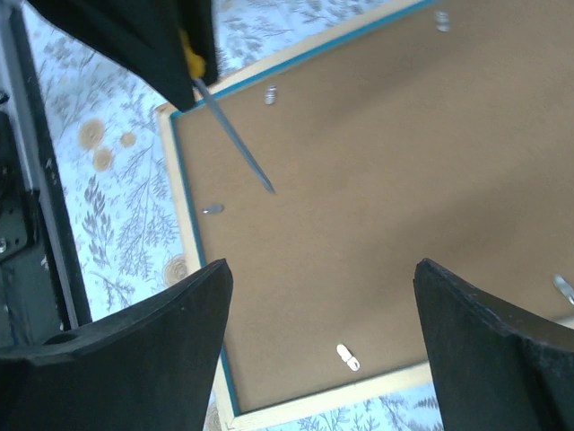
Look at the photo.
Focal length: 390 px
Looking at pixel (395, 206) and pixel (57, 84), what sits nearer the lens is pixel (395, 206).
The range from the camera to pixel (53, 240) is 472 mm.
In camera coordinates, pixel (341, 245) has a depth of 344 mm.
Pixel (529, 48) sits 327 mm from the camera.
Of pixel (232, 178) and pixel (7, 246), the lower depth value goes to pixel (232, 178).
The segment joining pixel (57, 84) and pixel (232, 178) has a length of 299 mm.
The direct distance between pixel (7, 246) and pixel (395, 206) works out to 446 mm.
